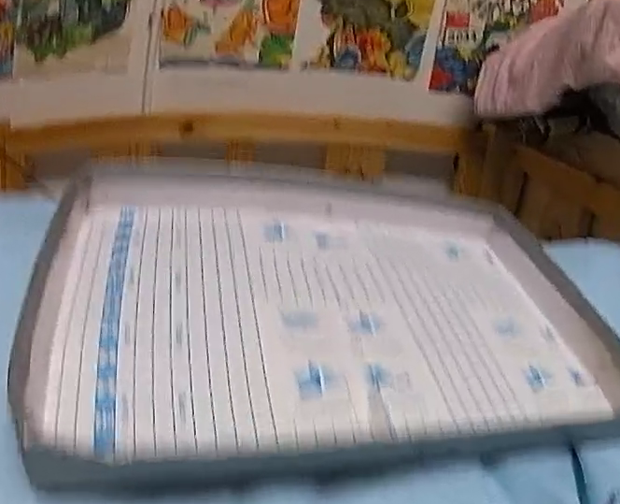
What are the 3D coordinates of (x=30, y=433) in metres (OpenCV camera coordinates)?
(-0.120, 0.063, 0.213)

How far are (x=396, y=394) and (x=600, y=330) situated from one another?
0.16 meters

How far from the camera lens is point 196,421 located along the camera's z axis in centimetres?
27.0

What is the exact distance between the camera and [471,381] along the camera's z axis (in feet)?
1.07

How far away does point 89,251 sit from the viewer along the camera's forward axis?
367 millimetres

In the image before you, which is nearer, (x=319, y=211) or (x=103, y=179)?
(x=103, y=179)

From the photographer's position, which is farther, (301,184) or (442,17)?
(442,17)

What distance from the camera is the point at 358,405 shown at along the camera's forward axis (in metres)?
0.30

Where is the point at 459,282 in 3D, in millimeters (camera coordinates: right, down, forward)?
(110, 22, 417)

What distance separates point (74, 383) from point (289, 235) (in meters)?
0.20

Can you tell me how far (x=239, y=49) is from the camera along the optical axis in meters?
1.10

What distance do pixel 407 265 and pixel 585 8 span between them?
2.051 feet

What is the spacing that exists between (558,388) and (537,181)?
78.1 cm

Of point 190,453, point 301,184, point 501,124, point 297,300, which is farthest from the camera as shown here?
point 501,124

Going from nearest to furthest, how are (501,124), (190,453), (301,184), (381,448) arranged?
(190,453)
(381,448)
(301,184)
(501,124)

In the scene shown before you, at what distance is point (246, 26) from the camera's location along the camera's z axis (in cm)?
108.4

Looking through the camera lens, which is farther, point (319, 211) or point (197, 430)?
point (319, 211)

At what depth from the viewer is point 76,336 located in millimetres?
300

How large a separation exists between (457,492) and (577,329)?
18.4 centimetres

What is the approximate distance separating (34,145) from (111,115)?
164 mm

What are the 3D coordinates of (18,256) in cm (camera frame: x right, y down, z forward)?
(-18.5, -1.1, 33.4)

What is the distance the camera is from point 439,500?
25.1cm

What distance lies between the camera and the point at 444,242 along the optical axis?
1.534 feet
